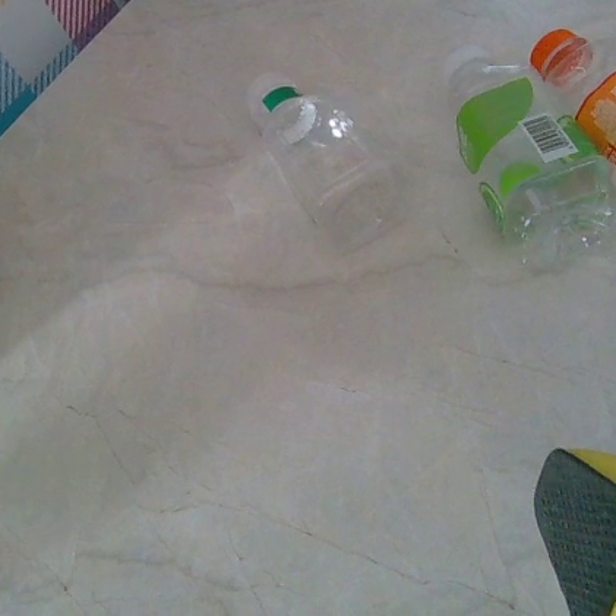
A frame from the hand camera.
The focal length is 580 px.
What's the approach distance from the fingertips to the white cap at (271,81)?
0.391 m in the pointing direction.
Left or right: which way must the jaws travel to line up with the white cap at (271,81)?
Looks like right.
